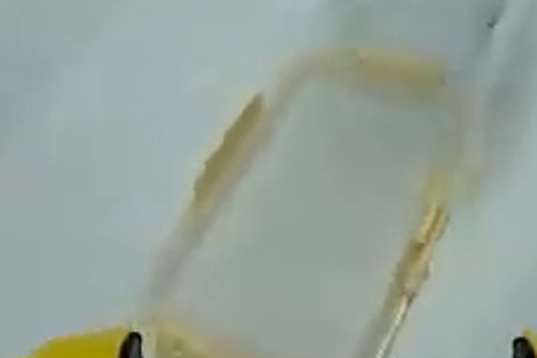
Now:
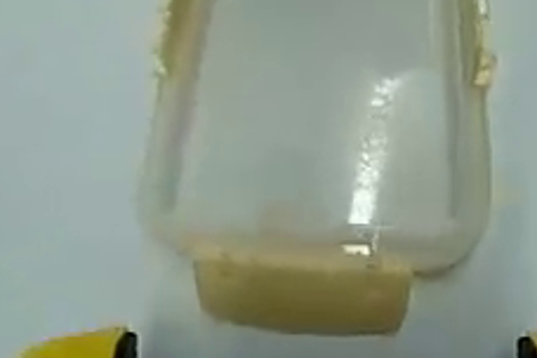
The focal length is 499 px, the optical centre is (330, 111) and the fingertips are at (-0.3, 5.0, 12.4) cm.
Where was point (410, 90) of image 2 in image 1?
[361, 281]
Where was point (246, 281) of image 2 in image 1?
out of view
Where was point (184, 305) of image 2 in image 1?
[148, 357]
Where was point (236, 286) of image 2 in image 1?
out of view
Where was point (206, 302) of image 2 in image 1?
out of view
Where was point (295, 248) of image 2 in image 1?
[229, 350]
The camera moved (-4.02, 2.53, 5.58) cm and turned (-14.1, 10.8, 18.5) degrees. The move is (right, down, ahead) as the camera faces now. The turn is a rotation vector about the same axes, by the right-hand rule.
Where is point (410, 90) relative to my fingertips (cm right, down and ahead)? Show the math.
Same point in image 1: (361, 281)
Lens distortion: small
With the camera's turn undone = (361, 281) rotated by (14.1, -10.8, -18.5) degrees = (299, 151)
Disparity in x = 299 - 410 = -111 px
Pixels from centre = 299 - 330 = -31 px
Depth = (focal length × move right - pixels from centre × move ahead) / disparity = (499 × (-4.02) - (-31) × 5.58) / (-111) = (-2005.98 - (-172.98)) / (-111) = -1833 / (-111) = 16.5 cm
Right of the camera = (x - centre x) × depth / focal length = (410 - 330) × 16.5 / 499 = 2.6 cm
Down from the camera = (y - centre y) × depth / focal length = (90 - 111) × 16.5 / 499 = -0.7 cm
Offset = (right, down, depth) - fingertips = (2.6, -0.7, 16.5) - (-0.3, 5.0, 12.4) = (2.9, -5.7, 4.1) cm
Would closing now pinch that exact spot? no
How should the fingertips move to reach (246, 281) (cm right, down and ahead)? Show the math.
Same point in image 1: out of view, so can't triangulate
Depth ≈ 13.9 cm
Right of the camera ≈ -2.5 cm
Down from the camera ≈ 5.0 cm
Offset = (right, down, depth) - fingertips = (-2.5, 5.0, 13.9) - (-0.3, 5.0, 12.4) = (-2.2, 0.0, 1.5) cm
Would closing now pinch that exact spot? maybe
